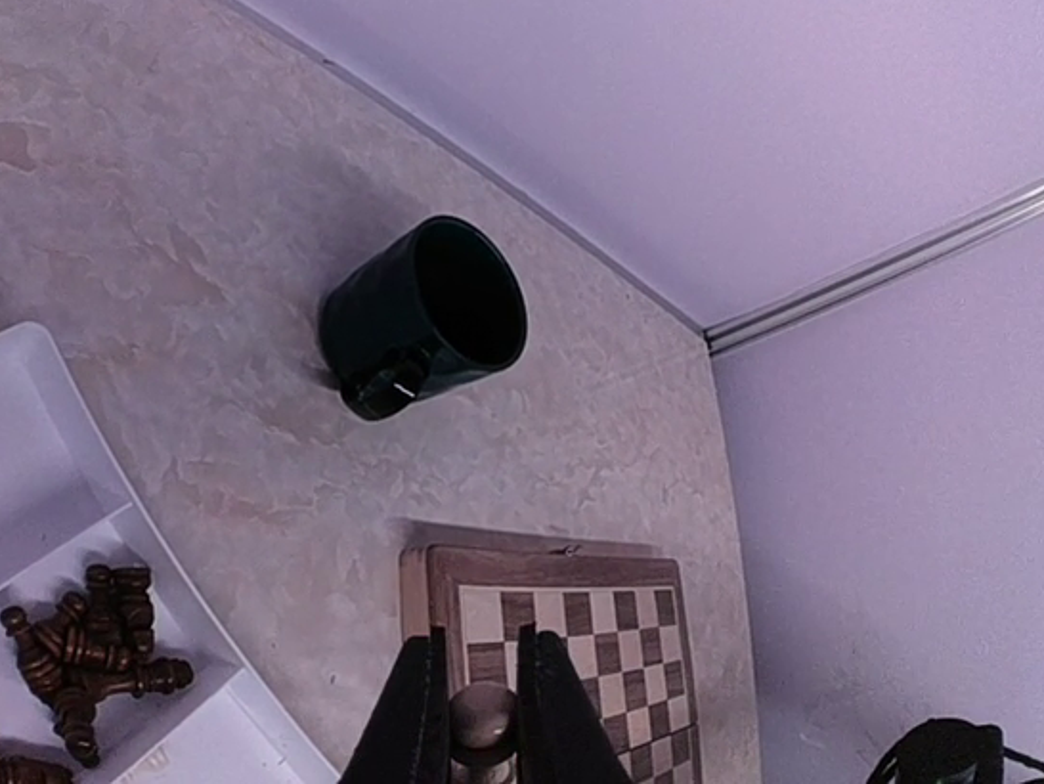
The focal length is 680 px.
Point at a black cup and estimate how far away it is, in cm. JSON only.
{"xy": [427, 320], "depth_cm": 32.1}
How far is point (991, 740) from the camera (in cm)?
25.4
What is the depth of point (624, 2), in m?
0.466
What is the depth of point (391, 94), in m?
0.545
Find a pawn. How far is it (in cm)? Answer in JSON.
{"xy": [41, 670], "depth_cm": 19.0}
